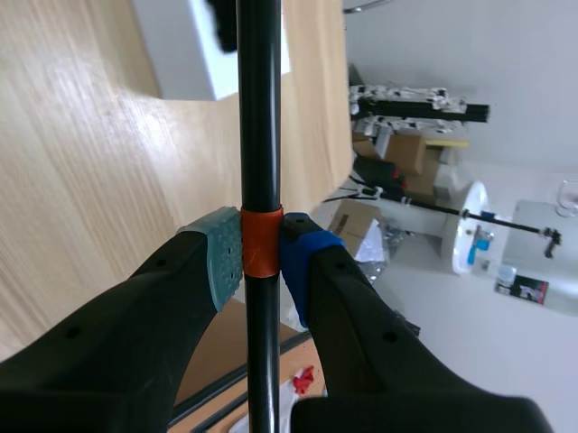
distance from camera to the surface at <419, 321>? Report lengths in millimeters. about 2263 mm
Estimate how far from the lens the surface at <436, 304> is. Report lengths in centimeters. about 223.5 cm
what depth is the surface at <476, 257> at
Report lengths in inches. about 85.4 in
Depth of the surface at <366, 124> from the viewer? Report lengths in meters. about 2.022 m
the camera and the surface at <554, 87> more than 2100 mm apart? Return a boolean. false
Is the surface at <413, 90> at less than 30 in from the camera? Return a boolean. false
